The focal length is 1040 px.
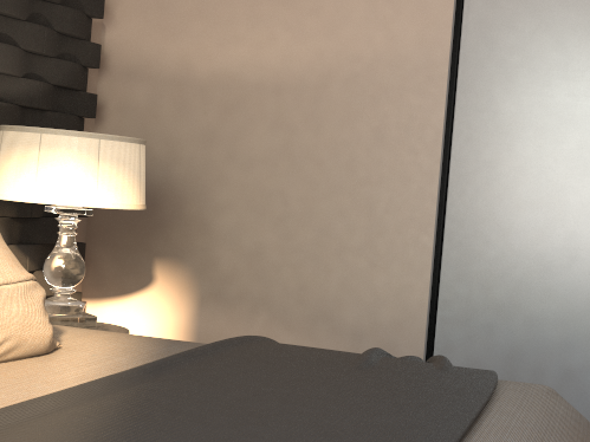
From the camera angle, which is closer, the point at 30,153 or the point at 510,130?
the point at 30,153

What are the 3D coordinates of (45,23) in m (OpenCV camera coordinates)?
(-0.89, -0.73, 4.12)

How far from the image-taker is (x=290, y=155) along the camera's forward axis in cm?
435

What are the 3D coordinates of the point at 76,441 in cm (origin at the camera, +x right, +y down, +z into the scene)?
(-28, 29, 146)

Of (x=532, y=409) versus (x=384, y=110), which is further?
(x=384, y=110)

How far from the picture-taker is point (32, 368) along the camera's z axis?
6.75 ft

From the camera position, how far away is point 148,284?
4.55m

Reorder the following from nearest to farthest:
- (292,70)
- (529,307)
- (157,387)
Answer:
(157,387) → (529,307) → (292,70)

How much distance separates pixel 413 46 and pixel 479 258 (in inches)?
35.1

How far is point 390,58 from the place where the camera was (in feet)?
13.8

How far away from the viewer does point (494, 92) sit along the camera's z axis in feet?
13.5

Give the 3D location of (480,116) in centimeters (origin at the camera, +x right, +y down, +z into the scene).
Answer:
(74, -42, 414)

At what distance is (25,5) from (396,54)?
4.43ft

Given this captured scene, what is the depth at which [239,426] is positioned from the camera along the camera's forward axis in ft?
5.23

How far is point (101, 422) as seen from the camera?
1566 mm

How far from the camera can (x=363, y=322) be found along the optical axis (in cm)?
424

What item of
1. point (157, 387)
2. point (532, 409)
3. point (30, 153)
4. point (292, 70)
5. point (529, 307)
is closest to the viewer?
point (157, 387)

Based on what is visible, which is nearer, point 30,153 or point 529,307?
point 30,153

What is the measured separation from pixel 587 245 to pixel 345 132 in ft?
3.53

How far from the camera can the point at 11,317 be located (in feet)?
6.68

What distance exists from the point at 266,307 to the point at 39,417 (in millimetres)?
2819

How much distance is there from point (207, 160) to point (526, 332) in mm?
1492

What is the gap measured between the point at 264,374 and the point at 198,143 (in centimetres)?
255
